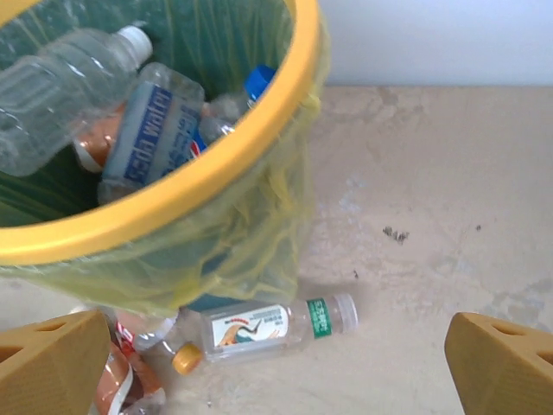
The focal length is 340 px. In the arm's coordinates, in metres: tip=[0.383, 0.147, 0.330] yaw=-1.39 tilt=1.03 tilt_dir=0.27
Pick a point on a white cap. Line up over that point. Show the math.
White cap: at (143, 47)
Where the gripper would land: (321, 394)
Error right in the picture ≈ -0.136 m
Error up in the picture ≈ 0.264 m
Picture right, in the arm's axes = (cos(yaw), sin(yaw)) = (cos(-1.39), sin(-1.39)) = (0.180, -0.984)
Picture up, in the arm's axes = (-sin(yaw), cos(yaw)) = (0.984, 0.180)
Move = error right × picture right + error up × picture up = -0.136 × (0.180, -0.984) + 0.264 × (0.984, 0.180) = (0.235, 0.181) m
Goal = tip + move = (0.383, 0.147) + (0.235, 0.181) = (0.618, 0.328) m
Length of the move = √(0.235² + 0.181²) = 0.297 m
Already lined up (within 0.02 m)? 0.297 ≥ 0.02, so no
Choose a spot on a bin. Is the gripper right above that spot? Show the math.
Bin: at (191, 257)
Where the gripper would land: (321, 394)
Error right in the picture ≈ -0.059 m
Error up in the picture ≈ 0.055 m
Picture right, in the arm's axes = (cos(yaw), sin(yaw)) = (cos(-1.39), sin(-1.39)) = (0.180, -0.984)
Picture up, in the arm's axes = (-sin(yaw), cos(yaw)) = (0.984, 0.180)
Move = error right × picture right + error up × picture up = -0.059 × (0.180, -0.984) + 0.055 × (0.984, 0.180) = (0.044, 0.068) m
Goal = tip + move = (0.383, 0.147) + (0.044, 0.068) = (0.427, 0.215) m
Length of the move = √(0.044² + 0.068²) = 0.081 m
Lined up (within 0.02 m)? 0.081 ≥ 0.02, so no
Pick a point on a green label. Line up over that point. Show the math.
Green label: at (321, 323)
Where the gripper would land: (321, 394)
Error right in the picture ≈ 0.006 m
Error up in the picture ≈ 0.062 m
Picture right, in the arm's axes = (cos(yaw), sin(yaw)) = (cos(-1.39), sin(-1.39)) = (0.180, -0.984)
Picture up, in the arm's axes = (-sin(yaw), cos(yaw)) = (0.984, 0.180)
Move = error right × picture right + error up × picture up = 0.006 × (0.180, -0.984) + 0.062 × (0.984, 0.180) = (0.062, 0.005) m
Goal = tip + move = (0.383, 0.147) + (0.062, 0.005) = (0.445, 0.152) m
Length of the move = √(0.062² + 0.005²) = 0.062 m
Already lined up (within 0.02 m)? 0.062 ≥ 0.02, so no
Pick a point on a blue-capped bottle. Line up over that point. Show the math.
Blue-capped bottle: at (160, 121)
Where the gripper would land: (321, 394)
Error right in the picture ≈ -0.105 m
Error up in the picture ≈ 0.174 m
Picture right, in the arm's axes = (cos(yaw), sin(yaw)) = (cos(-1.39), sin(-1.39)) = (0.180, -0.984)
Picture up, in the arm's axes = (-sin(yaw), cos(yaw)) = (0.984, 0.180)
Move = error right × picture right + error up × picture up = -0.105 × (0.180, -0.984) + 0.174 × (0.984, 0.180) = (0.152, 0.135) m
Goal = tip + move = (0.383, 0.147) + (0.152, 0.135) = (0.535, 0.282) m
Length of the move = √(0.152² + 0.135²) = 0.203 m
Already lined up (within 0.02 m)? 0.203 ≥ 0.02, so no
